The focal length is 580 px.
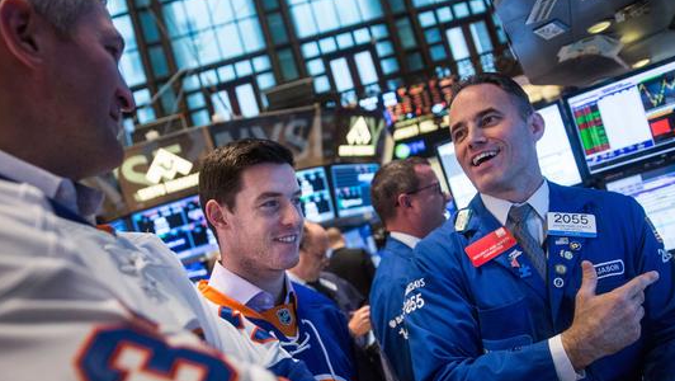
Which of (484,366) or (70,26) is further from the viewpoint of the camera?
(484,366)

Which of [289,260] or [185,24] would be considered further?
[185,24]

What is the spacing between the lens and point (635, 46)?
3.41 metres

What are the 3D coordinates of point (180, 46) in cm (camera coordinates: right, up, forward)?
(-416, 383, 1547)

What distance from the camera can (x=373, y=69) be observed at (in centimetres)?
1530

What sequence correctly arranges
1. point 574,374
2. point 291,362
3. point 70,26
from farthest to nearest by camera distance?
point 574,374, point 291,362, point 70,26

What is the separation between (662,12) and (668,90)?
1.39 feet

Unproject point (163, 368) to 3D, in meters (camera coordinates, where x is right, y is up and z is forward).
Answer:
(-0.18, -0.18, 0.58)

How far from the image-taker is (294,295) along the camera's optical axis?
2.04 metres

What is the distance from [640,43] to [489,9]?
43.9 ft

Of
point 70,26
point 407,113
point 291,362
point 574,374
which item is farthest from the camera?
point 407,113

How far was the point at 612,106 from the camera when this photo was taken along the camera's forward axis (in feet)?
9.69

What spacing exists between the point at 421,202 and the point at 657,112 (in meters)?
1.24

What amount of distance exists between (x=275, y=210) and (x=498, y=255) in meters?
0.76

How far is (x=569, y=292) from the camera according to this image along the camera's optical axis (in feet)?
5.34

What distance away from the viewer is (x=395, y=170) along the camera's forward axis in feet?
10.3

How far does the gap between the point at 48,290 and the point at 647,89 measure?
9.75ft

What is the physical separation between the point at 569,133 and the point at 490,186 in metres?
1.53

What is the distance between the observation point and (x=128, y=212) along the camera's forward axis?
7996 millimetres

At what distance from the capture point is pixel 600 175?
3.03 metres

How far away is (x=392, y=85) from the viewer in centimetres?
1511

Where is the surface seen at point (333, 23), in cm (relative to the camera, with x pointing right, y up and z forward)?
(-12, 448, 1558)
